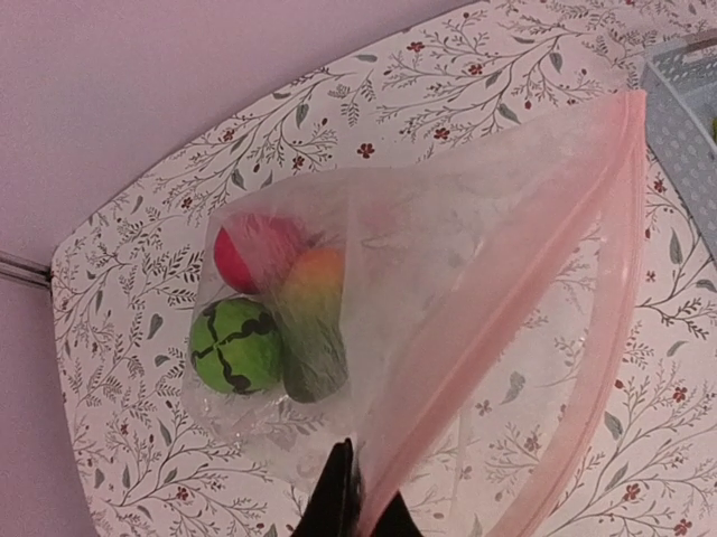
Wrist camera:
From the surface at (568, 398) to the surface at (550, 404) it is 1.5 centimetres.
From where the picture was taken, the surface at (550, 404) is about 25.5 centimetres away.
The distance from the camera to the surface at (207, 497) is 31.0 centimetres.
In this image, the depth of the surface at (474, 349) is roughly 28.3 centimetres.
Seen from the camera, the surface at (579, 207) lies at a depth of 28.3 centimetres.
